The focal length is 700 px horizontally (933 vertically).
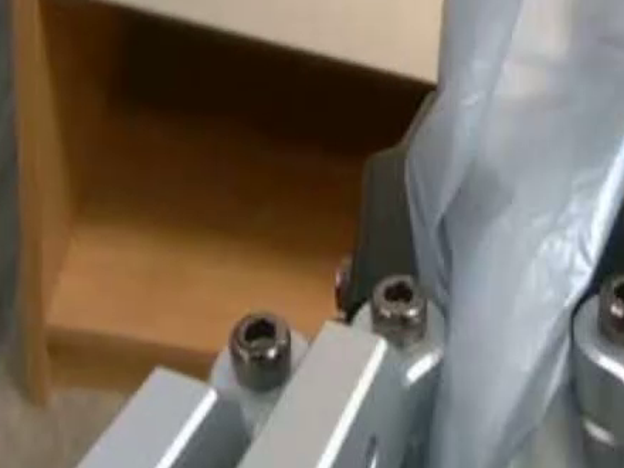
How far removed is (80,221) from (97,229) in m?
0.013

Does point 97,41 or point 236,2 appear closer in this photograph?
point 236,2

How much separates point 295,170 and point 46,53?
282 mm

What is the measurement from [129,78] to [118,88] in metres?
0.017

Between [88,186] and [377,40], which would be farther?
[88,186]

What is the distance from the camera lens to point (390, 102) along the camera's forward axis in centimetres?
72.6

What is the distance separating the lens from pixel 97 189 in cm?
57.8

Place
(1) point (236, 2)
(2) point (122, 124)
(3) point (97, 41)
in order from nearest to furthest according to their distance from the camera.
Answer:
1. (1) point (236, 2)
2. (3) point (97, 41)
3. (2) point (122, 124)

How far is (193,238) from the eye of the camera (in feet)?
1.885

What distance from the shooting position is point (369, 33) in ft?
1.200

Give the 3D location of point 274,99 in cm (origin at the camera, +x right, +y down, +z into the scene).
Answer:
(-3.5, -10.0, 68.7)

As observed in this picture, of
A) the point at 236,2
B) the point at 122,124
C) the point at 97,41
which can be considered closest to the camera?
the point at 236,2

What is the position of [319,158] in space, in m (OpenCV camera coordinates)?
(0.009, -0.054, 0.656)

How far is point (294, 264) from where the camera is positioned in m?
0.584

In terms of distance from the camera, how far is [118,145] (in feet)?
1.999

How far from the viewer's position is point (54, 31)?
396 mm

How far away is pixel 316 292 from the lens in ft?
1.878

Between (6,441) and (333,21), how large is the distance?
0.340 metres

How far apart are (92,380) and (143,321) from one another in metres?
0.062

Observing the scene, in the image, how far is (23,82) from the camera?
1.270 ft

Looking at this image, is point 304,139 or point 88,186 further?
point 304,139

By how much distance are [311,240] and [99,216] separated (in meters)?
0.167

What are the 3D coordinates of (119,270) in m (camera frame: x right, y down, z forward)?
(-0.140, 0.018, 0.545)
